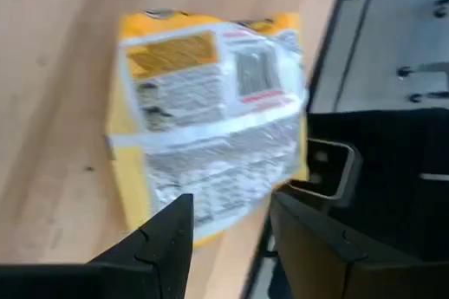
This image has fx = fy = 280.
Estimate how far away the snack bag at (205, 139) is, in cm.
13.2
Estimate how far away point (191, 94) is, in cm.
12.2
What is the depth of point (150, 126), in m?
0.12
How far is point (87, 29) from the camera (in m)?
0.12
